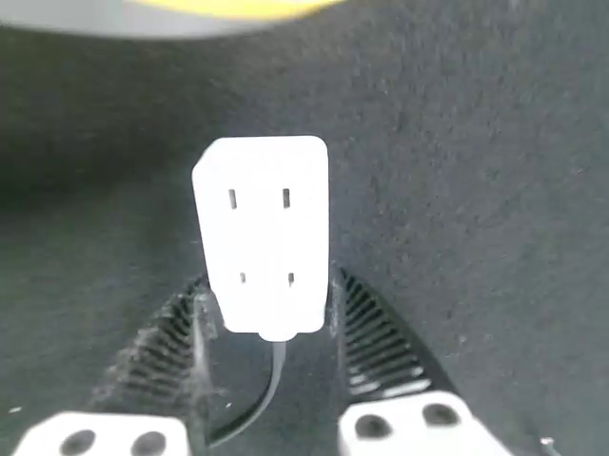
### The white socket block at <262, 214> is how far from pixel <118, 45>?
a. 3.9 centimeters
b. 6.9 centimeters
b.

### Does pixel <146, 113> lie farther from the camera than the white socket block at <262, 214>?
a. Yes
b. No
a.

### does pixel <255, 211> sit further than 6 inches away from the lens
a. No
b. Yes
a.

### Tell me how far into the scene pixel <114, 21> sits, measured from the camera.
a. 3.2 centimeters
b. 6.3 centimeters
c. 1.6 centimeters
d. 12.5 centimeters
d.

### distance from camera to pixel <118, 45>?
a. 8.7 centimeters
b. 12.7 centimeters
b.

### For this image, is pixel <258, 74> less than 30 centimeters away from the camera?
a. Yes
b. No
a.

